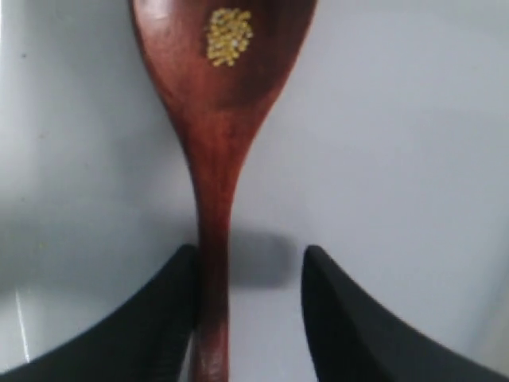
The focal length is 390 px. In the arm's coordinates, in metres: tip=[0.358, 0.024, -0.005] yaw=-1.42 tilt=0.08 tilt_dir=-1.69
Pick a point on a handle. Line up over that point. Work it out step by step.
Handle: at (213, 239)
Going straight down, the gripper lands at: (249, 266)
Offset right in the picture ≈ -0.012 m
Offset up in the picture ≈ 0.020 m
Picture right, in the arm's axes = (cos(yaw), sin(yaw)) = (cos(-1.42), sin(-1.42)) = (0.150, -0.989)
Picture up, in the arm's axes = (-sin(yaw), cos(yaw)) = (0.989, 0.150)
Move = offset right × picture right + offset up × picture up = -0.012 × (0.150, -0.989) + 0.020 × (0.989, 0.150) = (0.018, 0.015) m
Target = tip + move = (0.358, 0.024) + (0.018, 0.015) = (0.376, 0.039) m
Length of the move = √(0.018² + 0.015²) = 0.023 m
Lined up before the move (within 0.02 m)? 0.023 ≥ 0.02, so no
